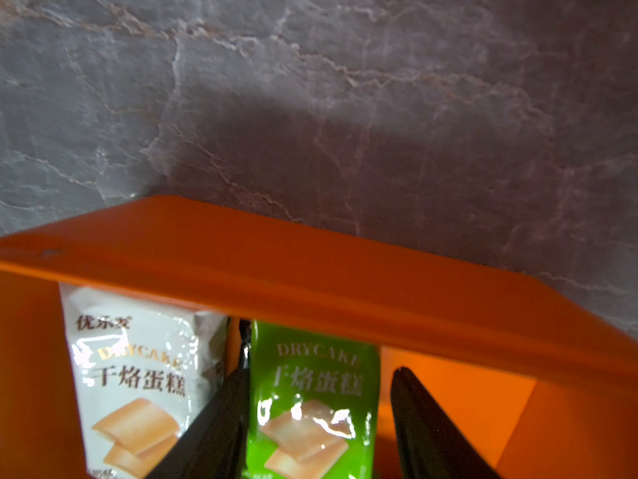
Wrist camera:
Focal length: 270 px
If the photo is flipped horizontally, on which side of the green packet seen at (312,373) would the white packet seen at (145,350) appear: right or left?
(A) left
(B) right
B
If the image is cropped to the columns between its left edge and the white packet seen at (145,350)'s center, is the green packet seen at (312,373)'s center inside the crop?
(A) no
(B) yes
A
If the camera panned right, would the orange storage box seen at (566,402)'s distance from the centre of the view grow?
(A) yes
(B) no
B
